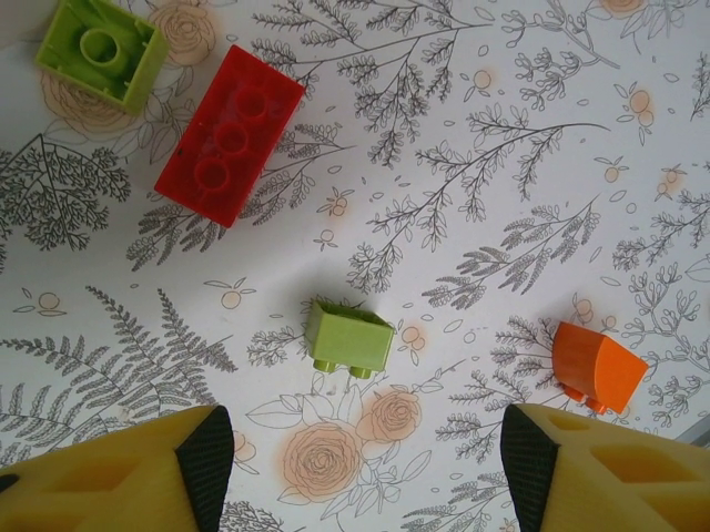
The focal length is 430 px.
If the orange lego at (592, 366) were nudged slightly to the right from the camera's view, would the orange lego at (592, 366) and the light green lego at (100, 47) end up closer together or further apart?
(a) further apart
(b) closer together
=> (a)
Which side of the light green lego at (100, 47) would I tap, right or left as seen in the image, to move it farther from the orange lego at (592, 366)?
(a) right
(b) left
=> (a)
